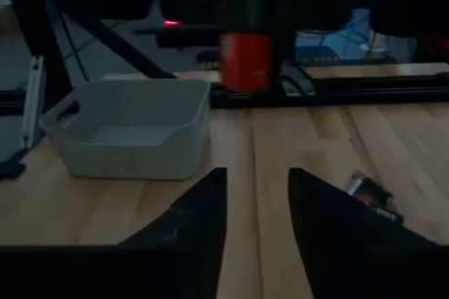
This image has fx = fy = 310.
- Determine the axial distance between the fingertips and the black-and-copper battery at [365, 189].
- 20.2 cm.
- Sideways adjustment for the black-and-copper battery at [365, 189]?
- Right by 14.1 cm.
